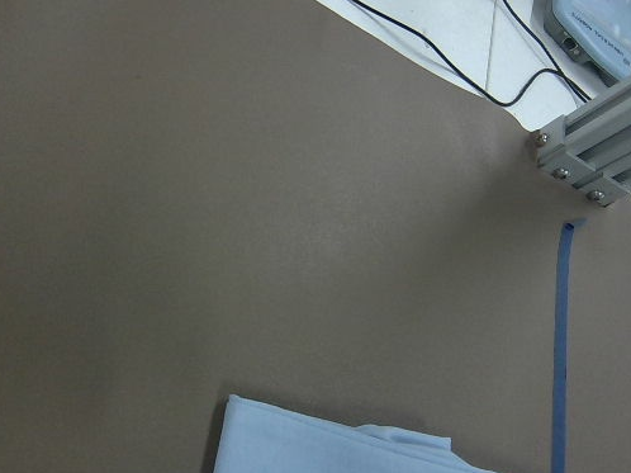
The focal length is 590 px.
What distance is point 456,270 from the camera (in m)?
0.34

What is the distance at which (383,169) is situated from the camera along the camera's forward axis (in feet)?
1.11

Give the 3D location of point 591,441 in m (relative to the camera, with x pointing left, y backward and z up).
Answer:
(-0.155, -0.336, -0.116)

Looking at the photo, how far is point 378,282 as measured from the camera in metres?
0.31

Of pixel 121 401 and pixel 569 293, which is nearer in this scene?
pixel 121 401

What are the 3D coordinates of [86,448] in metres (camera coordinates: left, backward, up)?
(0.084, -0.212, -0.078)

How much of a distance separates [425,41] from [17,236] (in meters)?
0.46

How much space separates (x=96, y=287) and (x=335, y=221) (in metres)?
0.12

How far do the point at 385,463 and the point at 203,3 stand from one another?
25.3 cm

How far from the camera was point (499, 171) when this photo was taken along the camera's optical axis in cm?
38.6

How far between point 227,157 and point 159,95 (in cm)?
4.4

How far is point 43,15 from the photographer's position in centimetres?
27.0

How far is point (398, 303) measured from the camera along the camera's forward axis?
307mm

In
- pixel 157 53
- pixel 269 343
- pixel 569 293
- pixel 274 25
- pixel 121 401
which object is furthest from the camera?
pixel 569 293

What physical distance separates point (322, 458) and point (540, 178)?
0.810 feet

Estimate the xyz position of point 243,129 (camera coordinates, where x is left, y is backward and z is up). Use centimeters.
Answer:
(3.7, -30.1, 5.4)

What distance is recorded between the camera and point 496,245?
36.0 cm

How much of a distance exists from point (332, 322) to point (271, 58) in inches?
5.93

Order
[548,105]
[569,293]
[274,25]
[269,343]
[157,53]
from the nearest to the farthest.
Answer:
[269,343], [157,53], [274,25], [569,293], [548,105]

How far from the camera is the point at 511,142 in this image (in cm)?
40.1

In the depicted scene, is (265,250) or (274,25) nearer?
(265,250)

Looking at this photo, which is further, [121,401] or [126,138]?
[126,138]

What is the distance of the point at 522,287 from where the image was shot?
1.171 ft
